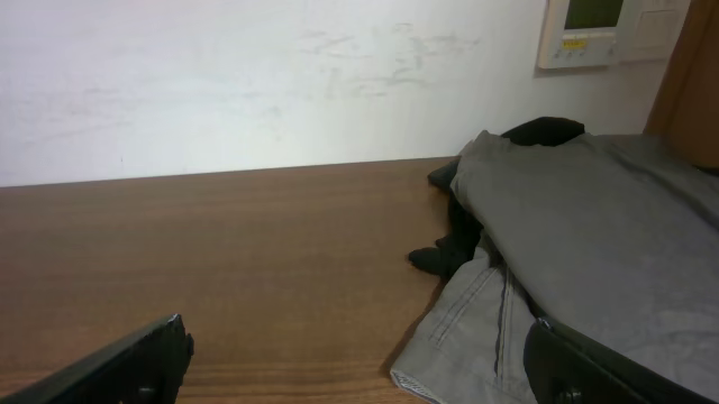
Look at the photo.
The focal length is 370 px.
In camera coordinates, the spot at x=148, y=246 has a depth of 438 mm.
Between the spot at x=710, y=127 and the spot at x=319, y=324, the one that comes first in depth is the spot at x=319, y=324.
The distance between the camera and the spot at x=264, y=320 comes out to 327 mm.
